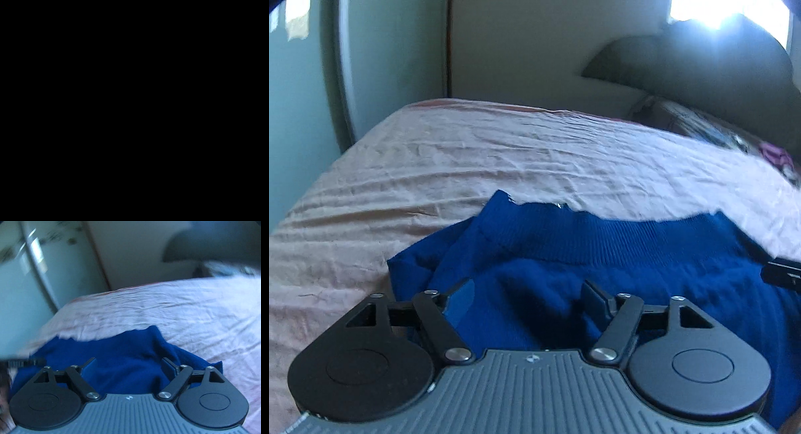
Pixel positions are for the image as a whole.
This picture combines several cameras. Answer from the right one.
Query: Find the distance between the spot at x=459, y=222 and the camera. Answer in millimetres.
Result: 205 mm
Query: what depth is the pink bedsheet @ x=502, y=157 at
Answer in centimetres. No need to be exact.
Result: 32 cm
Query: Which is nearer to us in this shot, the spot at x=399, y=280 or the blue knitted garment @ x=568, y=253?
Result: the spot at x=399, y=280
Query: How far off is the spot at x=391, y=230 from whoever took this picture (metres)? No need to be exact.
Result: 0.21 m
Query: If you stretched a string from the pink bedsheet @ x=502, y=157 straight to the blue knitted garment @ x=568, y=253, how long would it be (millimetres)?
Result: 177 mm
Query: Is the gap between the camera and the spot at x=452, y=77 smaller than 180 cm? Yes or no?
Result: yes
